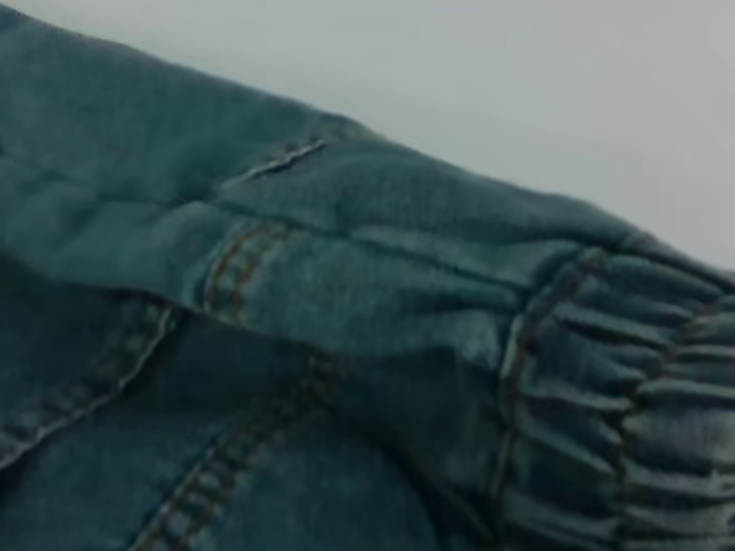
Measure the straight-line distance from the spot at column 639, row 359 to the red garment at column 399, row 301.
I can't find the red garment in this picture.
